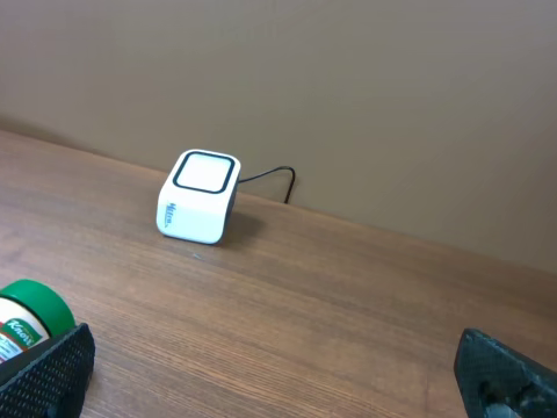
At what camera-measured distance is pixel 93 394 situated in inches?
10.99

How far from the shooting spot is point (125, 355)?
315 millimetres

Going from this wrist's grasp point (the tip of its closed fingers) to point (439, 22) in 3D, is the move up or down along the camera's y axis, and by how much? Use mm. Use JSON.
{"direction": "up", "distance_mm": 283}

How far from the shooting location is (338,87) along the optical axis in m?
0.566

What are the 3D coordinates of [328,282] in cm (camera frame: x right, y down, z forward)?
(6.2, 9.0, 46.4)

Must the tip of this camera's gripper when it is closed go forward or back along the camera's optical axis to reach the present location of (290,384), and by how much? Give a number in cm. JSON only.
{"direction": "forward", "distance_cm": 22.3}

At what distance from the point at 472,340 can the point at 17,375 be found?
0.095m

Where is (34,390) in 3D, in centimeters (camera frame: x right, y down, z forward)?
(-4.8, 3.5, 7.2)

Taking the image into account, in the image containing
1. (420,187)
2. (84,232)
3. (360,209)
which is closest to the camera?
(84,232)

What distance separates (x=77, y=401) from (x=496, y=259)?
2.116 feet

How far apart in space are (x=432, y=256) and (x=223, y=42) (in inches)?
18.14

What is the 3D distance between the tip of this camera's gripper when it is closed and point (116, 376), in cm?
25.7

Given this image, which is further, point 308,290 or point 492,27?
point 492,27

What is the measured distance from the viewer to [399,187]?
1.967 feet

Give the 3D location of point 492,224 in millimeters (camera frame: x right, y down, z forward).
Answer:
(332, 24, 584)

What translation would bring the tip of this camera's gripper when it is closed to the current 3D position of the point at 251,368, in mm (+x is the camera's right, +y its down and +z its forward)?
(-23, 104, 231)

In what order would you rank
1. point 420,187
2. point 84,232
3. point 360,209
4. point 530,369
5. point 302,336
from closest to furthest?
point 530,369 → point 302,336 → point 84,232 → point 420,187 → point 360,209

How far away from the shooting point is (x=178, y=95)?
63.8 centimetres

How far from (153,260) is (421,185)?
41.1 centimetres

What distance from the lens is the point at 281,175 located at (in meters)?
0.645

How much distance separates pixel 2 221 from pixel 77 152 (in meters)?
0.281

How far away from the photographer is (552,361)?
40.1cm

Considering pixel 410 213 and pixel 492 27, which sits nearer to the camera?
pixel 492 27

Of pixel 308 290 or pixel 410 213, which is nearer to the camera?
pixel 308 290

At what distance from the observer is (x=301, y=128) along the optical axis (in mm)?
604

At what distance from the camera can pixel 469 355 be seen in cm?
8.9

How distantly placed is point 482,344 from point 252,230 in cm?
47.5
